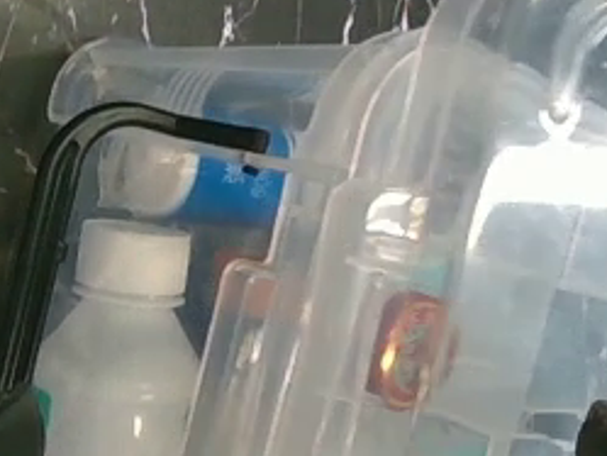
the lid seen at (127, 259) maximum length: 1.1 inches
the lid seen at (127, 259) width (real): 0.8 inches
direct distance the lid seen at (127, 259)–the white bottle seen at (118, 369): 1.1 inches
